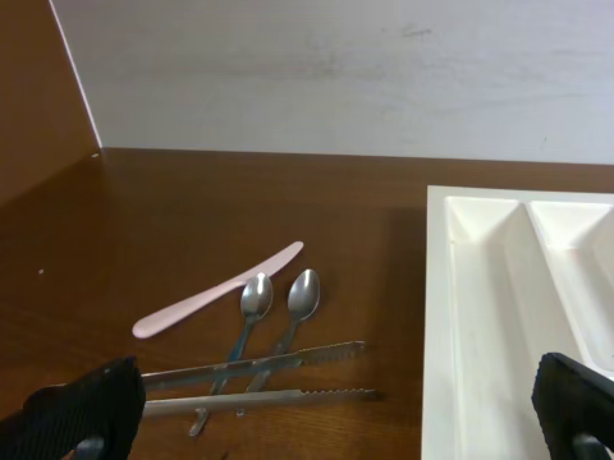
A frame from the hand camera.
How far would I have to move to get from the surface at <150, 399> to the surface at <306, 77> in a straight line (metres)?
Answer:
0.447 m
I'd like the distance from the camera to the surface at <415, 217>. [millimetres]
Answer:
463 mm
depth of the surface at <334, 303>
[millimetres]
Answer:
358 mm
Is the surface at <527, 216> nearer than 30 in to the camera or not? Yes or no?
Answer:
yes
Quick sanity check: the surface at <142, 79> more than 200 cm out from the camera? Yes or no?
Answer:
no
